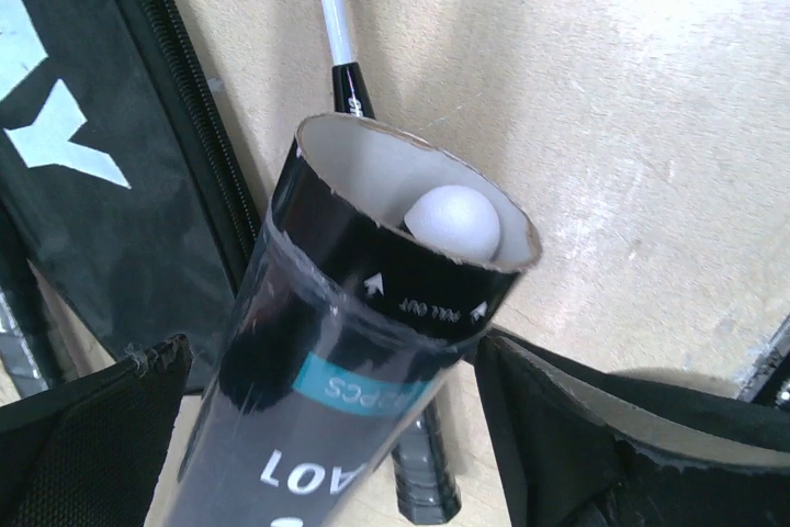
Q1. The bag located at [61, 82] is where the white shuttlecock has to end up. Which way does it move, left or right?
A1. left

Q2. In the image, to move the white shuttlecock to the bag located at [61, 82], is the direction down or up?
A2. up

